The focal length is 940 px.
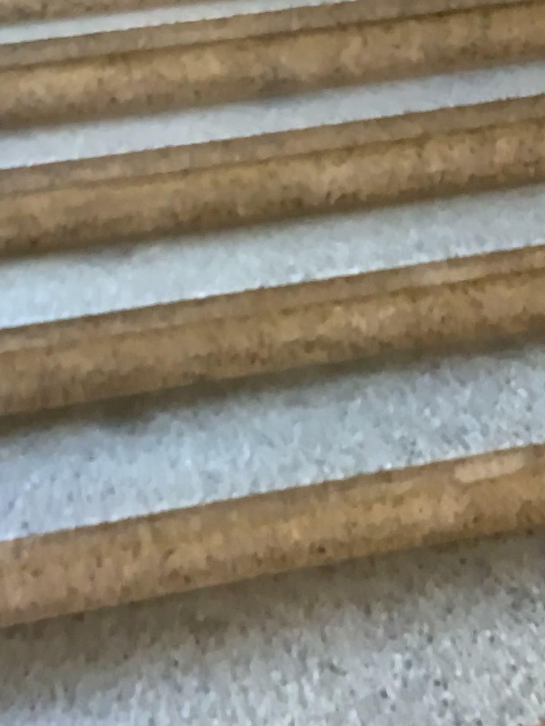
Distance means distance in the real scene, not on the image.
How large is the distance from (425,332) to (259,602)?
53 cm

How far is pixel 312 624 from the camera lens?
1.26m

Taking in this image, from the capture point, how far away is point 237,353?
60.3 inches

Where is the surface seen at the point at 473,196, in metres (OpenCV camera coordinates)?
(0.37, -0.30, 1.72)

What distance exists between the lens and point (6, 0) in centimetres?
205

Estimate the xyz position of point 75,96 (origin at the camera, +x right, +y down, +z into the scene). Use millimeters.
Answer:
(-397, -540, 1886)

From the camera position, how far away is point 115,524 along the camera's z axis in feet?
4.13

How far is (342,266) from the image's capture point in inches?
58.9

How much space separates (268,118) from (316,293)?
17.8 inches

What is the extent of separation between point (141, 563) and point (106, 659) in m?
0.13

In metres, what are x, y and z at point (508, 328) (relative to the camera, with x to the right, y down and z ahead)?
(0.39, -0.06, 1.58)

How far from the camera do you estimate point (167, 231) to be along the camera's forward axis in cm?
173

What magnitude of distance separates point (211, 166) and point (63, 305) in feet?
1.32

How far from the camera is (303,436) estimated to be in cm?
135

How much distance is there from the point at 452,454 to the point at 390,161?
658 millimetres

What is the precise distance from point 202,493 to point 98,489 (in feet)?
0.48

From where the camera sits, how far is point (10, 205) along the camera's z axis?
166 cm

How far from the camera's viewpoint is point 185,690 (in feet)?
3.84
